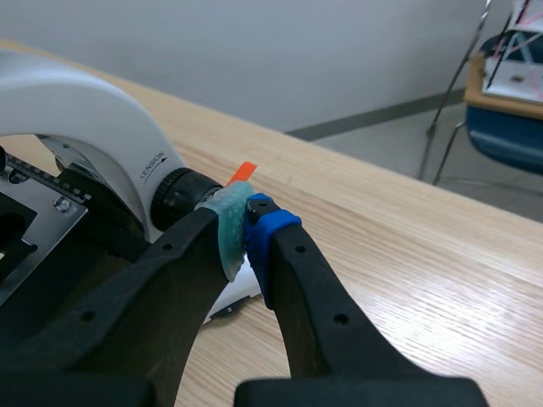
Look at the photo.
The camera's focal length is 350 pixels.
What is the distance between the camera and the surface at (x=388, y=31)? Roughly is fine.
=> Roughly 116 cm
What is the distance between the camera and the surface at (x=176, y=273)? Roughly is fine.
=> Roughly 9 cm
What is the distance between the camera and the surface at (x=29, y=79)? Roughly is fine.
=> Roughly 17 cm
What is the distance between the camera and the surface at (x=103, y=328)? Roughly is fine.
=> Roughly 6 cm
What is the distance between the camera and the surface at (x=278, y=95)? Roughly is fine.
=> Roughly 121 cm
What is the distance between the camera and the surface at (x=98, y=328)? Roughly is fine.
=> Roughly 6 cm
